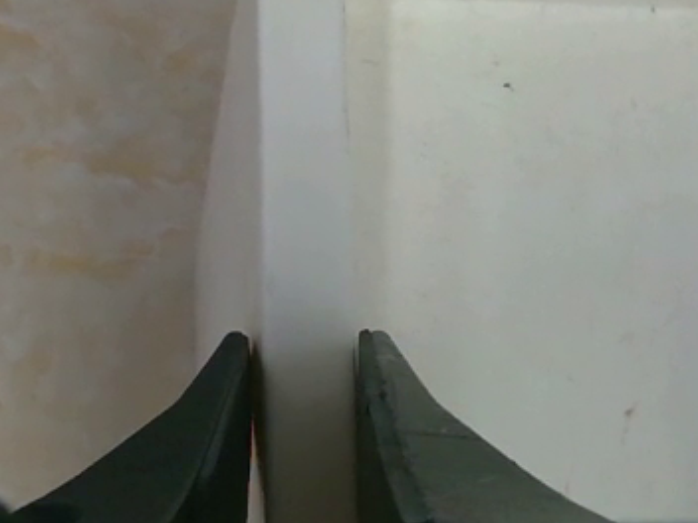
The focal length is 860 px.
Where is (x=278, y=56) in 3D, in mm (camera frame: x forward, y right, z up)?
(139, -12, 34)

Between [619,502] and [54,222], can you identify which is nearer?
[619,502]

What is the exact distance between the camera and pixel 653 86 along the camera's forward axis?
0.185 meters

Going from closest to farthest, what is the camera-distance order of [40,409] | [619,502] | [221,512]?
[221,512]
[619,502]
[40,409]

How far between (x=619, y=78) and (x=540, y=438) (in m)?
0.078

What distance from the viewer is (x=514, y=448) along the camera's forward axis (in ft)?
0.548

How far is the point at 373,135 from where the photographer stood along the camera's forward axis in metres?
0.173

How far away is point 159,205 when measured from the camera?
40.3 cm

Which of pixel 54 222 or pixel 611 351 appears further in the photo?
pixel 54 222

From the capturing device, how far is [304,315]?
0.435 feet

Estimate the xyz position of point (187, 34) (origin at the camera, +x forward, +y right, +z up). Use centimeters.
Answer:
(42.5, -8.2, 11.4)

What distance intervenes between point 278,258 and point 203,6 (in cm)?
33.0

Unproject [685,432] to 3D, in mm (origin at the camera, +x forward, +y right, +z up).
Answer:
(174, 67, -34)

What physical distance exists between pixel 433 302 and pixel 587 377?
3.4 cm

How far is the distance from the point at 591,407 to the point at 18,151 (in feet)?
1.026

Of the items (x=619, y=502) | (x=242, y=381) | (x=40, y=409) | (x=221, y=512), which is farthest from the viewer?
(x=40, y=409)

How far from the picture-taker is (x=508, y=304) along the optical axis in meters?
0.172

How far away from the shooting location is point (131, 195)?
0.402 metres

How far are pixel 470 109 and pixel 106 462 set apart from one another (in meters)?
0.114

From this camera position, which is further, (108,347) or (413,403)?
(108,347)

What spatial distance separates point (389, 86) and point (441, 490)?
0.360 ft

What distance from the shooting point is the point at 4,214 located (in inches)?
15.24

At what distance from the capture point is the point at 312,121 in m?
0.138
